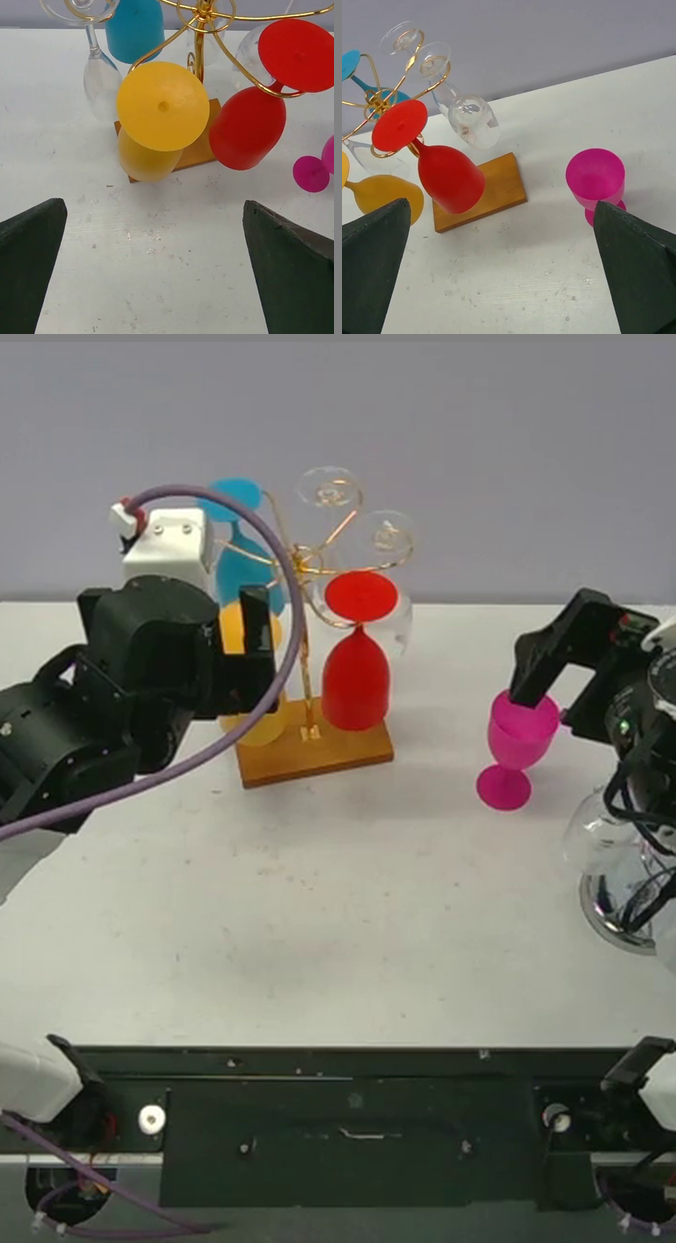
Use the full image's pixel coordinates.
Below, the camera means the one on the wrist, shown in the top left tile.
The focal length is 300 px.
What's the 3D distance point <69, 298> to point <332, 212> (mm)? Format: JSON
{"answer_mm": 502}

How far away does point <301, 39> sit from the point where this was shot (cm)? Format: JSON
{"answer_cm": 25.7}

